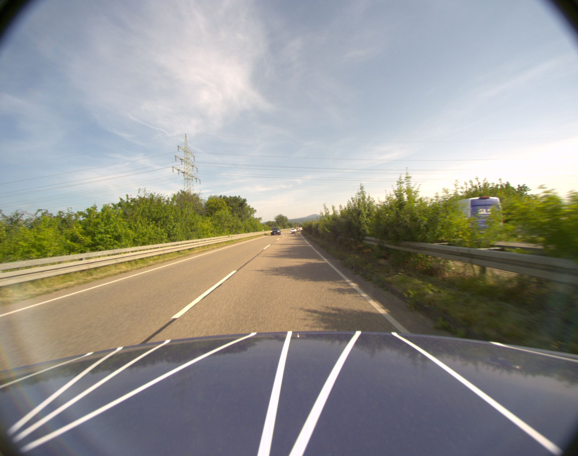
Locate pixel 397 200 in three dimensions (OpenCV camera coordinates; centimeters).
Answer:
(330, -92, 623)

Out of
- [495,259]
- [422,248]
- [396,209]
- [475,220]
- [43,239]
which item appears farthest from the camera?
[43,239]

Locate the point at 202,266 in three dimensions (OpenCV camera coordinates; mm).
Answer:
(-4037, 1696, 9383)

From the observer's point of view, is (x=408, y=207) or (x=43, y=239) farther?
(x=43, y=239)

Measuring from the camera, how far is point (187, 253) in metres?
13.3

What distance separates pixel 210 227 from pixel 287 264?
1948 centimetres

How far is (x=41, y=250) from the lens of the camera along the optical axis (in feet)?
29.2

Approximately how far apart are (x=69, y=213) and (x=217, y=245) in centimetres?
2652

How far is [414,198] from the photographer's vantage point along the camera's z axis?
5.82 metres

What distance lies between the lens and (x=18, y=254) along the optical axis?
363 inches

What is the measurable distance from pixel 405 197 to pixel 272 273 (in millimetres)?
5204

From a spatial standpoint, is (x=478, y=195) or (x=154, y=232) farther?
(x=478, y=195)

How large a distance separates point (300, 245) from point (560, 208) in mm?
16064

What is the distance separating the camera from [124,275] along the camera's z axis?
305 inches

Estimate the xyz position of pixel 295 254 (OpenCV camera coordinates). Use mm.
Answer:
(341, 1489, 12528)

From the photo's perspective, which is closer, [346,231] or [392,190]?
[392,190]

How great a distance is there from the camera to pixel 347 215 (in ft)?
37.5

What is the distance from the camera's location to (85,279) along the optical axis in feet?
22.7

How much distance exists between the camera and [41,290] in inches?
221

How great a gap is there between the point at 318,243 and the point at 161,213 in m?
13.8

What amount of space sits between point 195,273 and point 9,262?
25.2 feet

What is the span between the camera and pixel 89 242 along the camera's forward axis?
35.6 feet

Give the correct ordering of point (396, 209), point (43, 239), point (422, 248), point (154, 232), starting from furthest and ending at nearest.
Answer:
point (154, 232) > point (43, 239) > point (396, 209) > point (422, 248)
